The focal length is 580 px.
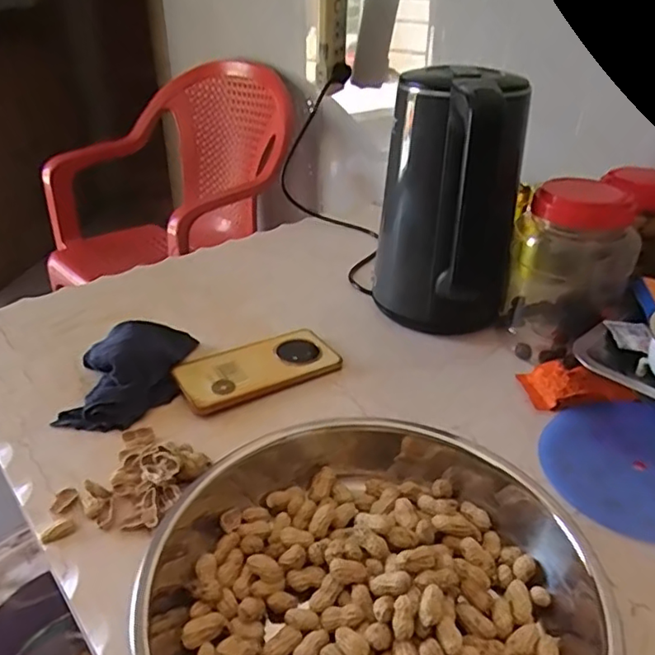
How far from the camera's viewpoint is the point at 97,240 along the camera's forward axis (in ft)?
4.302

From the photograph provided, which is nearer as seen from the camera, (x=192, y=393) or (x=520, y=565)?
(x=520, y=565)

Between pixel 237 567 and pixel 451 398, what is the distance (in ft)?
0.907

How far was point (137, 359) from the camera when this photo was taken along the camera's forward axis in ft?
1.841

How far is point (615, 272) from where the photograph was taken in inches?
23.14

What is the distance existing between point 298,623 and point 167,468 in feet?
0.494

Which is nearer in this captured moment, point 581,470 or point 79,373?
point 581,470

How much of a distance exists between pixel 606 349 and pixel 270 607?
0.388 metres

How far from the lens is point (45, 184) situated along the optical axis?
1.282 metres

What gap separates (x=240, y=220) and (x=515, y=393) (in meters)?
0.850

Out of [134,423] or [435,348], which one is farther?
[435,348]

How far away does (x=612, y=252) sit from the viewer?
1.904ft

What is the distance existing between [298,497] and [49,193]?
1132mm

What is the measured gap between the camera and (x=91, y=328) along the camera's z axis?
690 mm

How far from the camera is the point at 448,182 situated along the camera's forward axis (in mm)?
576

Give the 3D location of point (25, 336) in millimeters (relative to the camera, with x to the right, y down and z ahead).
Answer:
(-352, 11, 675)

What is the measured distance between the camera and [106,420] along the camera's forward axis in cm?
53.1

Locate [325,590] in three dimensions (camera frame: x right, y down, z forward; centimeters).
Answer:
(-0.1, 17.0, 37.4)

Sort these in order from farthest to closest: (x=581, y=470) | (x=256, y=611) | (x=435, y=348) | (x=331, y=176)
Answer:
1. (x=331, y=176)
2. (x=435, y=348)
3. (x=581, y=470)
4. (x=256, y=611)

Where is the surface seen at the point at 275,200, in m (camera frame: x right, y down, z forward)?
(-0.109, -0.266, 1.208)

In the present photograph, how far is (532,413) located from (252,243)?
0.523 metres

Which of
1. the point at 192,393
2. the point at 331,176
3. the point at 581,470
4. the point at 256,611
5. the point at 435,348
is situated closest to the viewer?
the point at 256,611

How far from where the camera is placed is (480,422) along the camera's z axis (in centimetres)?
54.6
